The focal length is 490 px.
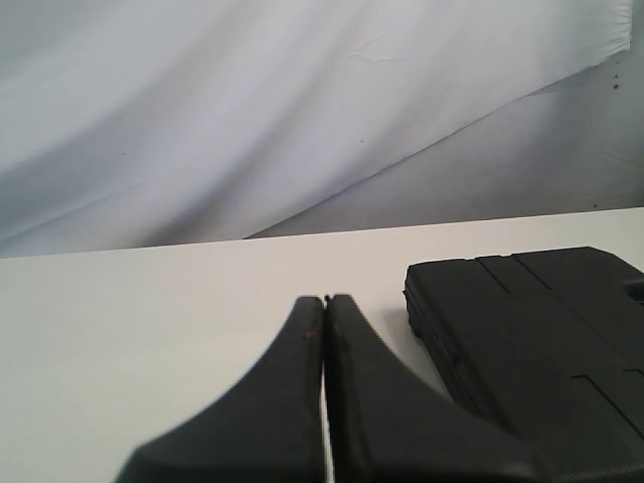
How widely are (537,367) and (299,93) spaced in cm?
69.8

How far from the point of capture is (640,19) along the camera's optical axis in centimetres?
93.0

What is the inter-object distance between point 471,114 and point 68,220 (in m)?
0.801

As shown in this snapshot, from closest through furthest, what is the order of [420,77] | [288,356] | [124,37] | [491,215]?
[288,356], [124,37], [420,77], [491,215]

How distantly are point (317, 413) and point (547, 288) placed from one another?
1.392 ft

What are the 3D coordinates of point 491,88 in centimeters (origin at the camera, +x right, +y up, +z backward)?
(33.1, 25.4, -96.4)

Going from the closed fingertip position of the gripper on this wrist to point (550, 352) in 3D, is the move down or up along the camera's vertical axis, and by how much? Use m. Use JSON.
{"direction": "down", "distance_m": 0.064}

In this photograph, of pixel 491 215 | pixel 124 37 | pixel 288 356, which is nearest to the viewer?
pixel 288 356

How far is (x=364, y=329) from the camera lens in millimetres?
97

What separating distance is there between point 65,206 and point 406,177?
659 mm

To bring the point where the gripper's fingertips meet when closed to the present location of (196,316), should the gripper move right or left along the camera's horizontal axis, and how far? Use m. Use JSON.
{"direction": "left", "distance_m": 0.136}

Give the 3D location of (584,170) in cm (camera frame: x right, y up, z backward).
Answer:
(55.0, 10.1, -104.2)

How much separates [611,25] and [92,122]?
3.175 feet

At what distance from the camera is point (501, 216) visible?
3.499ft

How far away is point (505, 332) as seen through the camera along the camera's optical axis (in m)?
0.384

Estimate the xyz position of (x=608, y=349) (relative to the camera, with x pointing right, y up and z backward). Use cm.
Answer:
(20.6, -9.3, -35.8)

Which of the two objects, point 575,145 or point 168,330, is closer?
point 168,330

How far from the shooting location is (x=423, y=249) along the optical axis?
664mm

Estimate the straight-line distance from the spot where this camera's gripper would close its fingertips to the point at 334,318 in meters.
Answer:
0.021

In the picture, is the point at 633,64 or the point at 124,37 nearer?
the point at 124,37

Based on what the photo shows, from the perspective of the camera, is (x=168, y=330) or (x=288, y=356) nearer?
(x=288, y=356)

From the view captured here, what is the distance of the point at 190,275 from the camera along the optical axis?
63.0cm

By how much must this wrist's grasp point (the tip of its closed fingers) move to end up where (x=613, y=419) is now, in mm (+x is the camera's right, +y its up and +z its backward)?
(173, -87, -178)

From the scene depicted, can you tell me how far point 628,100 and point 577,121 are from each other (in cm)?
10.5

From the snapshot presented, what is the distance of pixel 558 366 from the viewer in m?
0.345

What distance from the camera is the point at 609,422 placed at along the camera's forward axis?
29.6 cm

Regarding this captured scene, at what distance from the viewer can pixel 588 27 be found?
934mm
